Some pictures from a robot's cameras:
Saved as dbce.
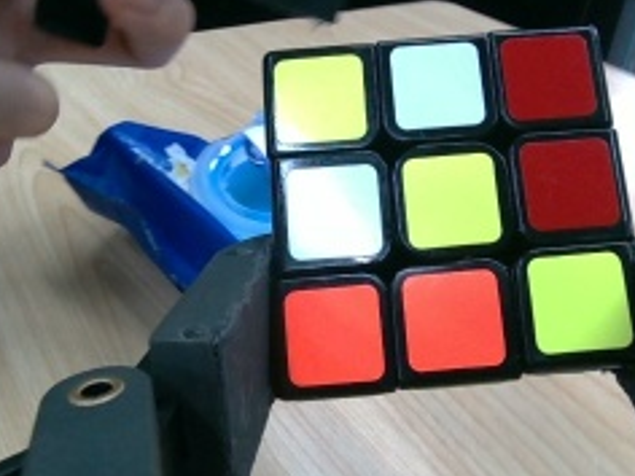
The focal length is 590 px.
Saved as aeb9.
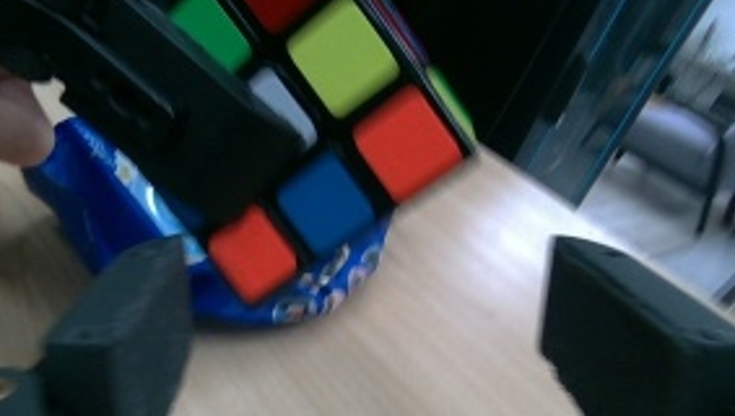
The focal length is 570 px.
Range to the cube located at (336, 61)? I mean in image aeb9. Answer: Around 5.5 in.
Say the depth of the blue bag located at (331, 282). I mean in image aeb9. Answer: 10.4 in or so.
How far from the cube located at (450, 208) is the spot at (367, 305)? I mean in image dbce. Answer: About 0.8 in apart.
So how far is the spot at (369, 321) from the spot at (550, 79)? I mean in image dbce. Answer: Roughly 2.1 in.
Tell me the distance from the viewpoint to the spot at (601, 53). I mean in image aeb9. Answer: Roughly 66.7 in from the viewpoint.
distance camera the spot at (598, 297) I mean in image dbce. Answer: The spot at (598, 297) sits about 3.4 in away.
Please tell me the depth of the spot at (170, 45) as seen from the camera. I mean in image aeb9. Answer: Its depth is about 3.7 in.
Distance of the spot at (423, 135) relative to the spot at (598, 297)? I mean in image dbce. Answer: It's about 1.6 in.
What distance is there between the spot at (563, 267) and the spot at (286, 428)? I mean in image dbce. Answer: Roughly 5.5 in.
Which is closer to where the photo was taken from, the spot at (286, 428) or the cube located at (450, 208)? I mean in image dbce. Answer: The cube located at (450, 208).
